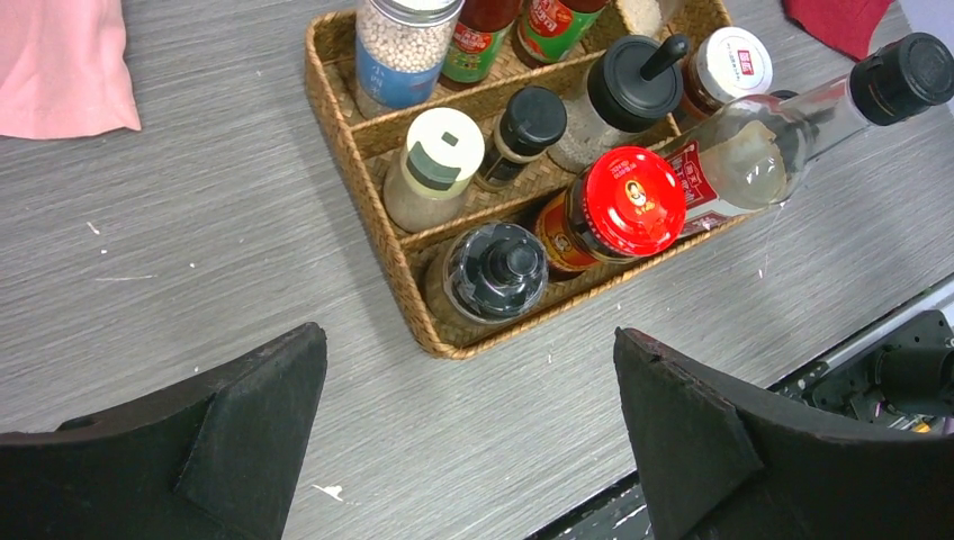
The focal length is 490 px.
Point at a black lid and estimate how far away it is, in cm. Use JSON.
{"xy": [902, 79], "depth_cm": 18.8}
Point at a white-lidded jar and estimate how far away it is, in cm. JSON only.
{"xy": [435, 162], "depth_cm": 28.3}
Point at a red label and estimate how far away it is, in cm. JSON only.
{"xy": [684, 158], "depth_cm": 28.9}
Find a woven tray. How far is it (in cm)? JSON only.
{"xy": [362, 140], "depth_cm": 34.3}
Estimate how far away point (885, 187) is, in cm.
52.5
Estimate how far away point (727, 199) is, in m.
0.28
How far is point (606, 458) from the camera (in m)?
0.40
